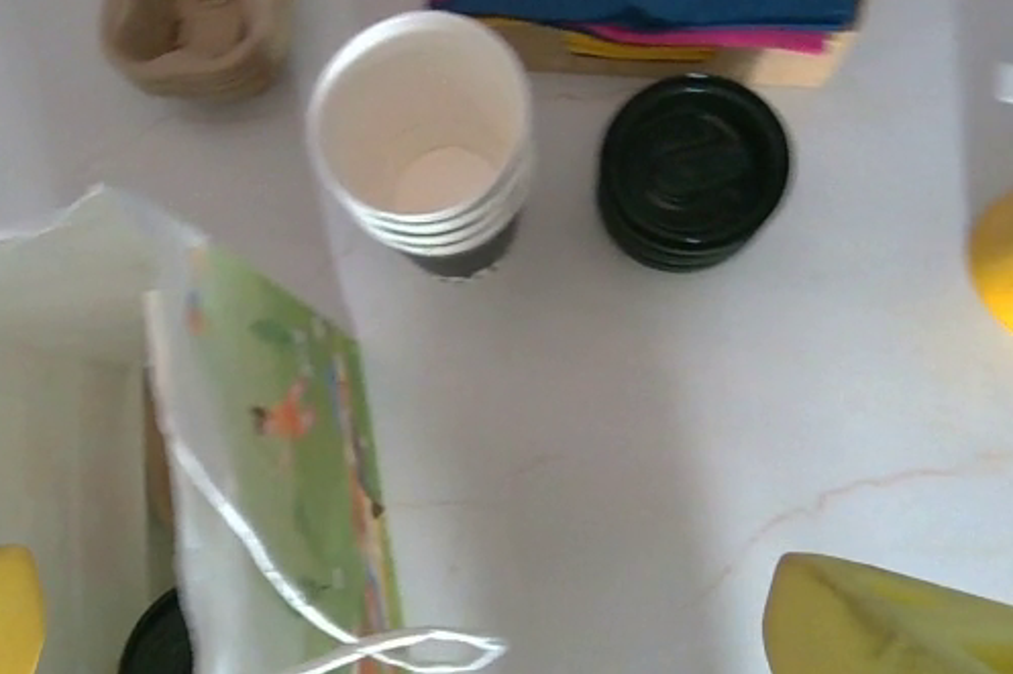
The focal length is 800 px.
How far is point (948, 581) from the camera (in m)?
0.380
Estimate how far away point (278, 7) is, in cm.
45.5
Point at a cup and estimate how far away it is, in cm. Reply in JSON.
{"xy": [422, 104], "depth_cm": 38.0}
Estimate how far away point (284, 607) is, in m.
0.227
